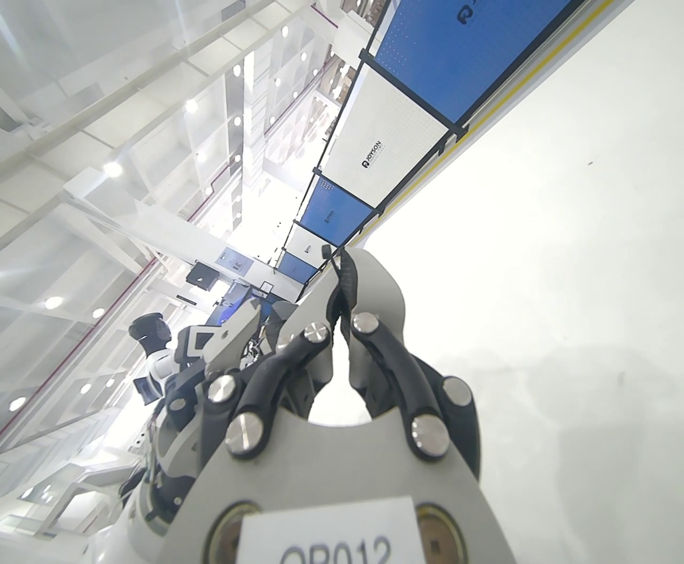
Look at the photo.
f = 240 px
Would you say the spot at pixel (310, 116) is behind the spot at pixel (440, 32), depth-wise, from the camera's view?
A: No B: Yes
B
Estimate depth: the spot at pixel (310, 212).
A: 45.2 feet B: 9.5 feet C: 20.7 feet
B
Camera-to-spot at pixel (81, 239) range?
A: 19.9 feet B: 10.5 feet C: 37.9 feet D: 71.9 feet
B
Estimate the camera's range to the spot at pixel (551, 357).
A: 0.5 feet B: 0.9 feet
A
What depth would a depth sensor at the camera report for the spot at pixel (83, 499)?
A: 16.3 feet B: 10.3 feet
B
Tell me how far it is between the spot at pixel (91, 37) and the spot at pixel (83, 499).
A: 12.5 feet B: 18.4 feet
B
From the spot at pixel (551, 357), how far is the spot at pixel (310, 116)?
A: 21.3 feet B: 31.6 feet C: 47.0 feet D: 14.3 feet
A
